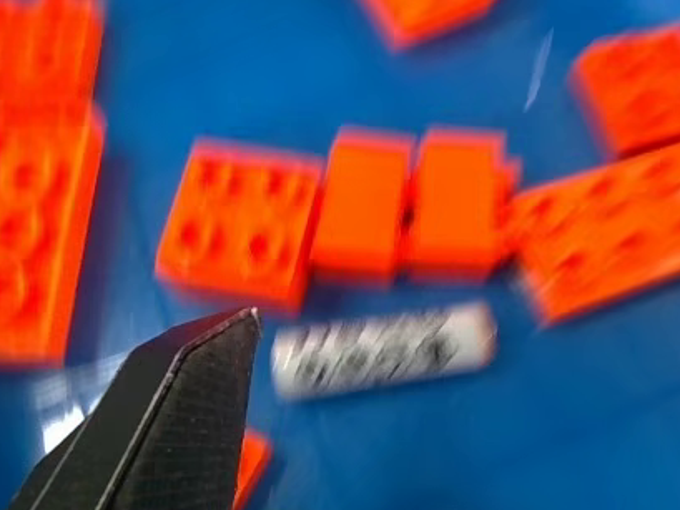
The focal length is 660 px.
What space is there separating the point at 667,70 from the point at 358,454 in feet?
0.431

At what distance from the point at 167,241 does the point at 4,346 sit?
41mm

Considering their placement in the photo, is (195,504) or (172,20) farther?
(172,20)

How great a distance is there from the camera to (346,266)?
6.04 inches

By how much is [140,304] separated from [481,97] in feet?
0.347

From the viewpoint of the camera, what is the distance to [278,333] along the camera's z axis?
0.510 ft

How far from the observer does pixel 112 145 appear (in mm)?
179

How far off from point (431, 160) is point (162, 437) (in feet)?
0.361

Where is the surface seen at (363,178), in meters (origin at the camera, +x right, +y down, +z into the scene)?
(0.006, -0.018, 0.159)

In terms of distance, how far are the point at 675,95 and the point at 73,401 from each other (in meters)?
0.169

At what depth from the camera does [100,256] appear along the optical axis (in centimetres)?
16.5

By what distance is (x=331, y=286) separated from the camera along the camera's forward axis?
0.160 metres

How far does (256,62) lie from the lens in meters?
0.190

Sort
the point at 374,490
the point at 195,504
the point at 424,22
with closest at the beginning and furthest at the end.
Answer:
the point at 195,504
the point at 374,490
the point at 424,22

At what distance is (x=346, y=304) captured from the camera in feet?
0.518

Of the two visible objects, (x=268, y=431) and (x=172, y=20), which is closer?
(x=268, y=431)

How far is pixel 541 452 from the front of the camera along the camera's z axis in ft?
0.465

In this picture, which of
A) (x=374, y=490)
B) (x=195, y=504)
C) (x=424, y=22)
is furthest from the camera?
(x=424, y=22)

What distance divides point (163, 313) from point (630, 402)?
11.1 centimetres

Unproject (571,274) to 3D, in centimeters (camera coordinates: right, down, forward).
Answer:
(5.4, 0.5, 15.0)

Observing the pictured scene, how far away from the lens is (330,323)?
156 mm

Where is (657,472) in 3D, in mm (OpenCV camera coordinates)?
(70, 48, 138)

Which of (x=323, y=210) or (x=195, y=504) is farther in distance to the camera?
(x=323, y=210)
